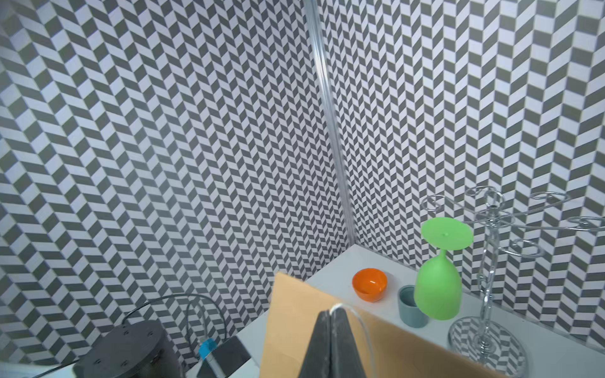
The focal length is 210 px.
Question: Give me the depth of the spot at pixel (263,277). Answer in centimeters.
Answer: 76.4 centimeters.

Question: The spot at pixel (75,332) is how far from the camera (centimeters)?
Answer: 50.3 centimeters.

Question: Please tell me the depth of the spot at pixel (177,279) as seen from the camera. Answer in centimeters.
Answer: 60.5 centimeters.

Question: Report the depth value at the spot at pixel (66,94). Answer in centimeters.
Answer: 45.6 centimeters.

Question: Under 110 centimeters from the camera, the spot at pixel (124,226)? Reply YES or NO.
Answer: YES.

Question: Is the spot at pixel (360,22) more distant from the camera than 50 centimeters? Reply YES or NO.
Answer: YES.

